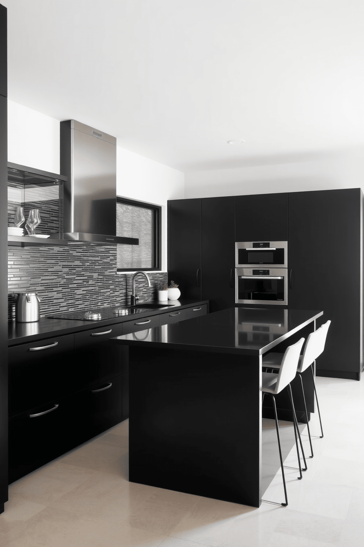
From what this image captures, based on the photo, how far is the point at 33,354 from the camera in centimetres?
289

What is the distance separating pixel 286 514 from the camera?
240cm

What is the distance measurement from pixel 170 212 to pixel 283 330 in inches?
139

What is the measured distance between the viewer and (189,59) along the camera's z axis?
2941 millimetres

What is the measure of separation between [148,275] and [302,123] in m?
2.52

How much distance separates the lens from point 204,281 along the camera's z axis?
5.95 meters

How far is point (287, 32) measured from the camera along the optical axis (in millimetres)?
2617

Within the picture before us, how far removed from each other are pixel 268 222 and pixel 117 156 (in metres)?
1.94

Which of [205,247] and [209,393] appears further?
[205,247]

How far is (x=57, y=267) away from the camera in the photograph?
405 centimetres

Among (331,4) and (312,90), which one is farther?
(312,90)

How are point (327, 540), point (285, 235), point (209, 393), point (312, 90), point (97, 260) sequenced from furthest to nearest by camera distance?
point (285, 235) → point (97, 260) → point (312, 90) → point (209, 393) → point (327, 540)

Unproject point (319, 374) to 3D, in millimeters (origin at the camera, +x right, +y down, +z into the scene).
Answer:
(1596, 1168, 5391)

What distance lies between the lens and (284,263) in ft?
18.0

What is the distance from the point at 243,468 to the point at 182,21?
2.42 m

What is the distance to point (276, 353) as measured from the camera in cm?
369

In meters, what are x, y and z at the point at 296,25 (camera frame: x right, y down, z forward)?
(0.63, -1.36, 2.55)

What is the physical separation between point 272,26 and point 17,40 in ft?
4.79

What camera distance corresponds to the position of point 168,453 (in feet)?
8.72

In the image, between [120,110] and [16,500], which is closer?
[16,500]

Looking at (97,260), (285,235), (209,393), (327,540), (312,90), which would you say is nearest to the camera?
(327,540)

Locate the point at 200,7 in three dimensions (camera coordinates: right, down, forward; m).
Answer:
(0.09, -1.36, 2.37)

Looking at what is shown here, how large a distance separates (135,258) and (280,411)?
2629 mm
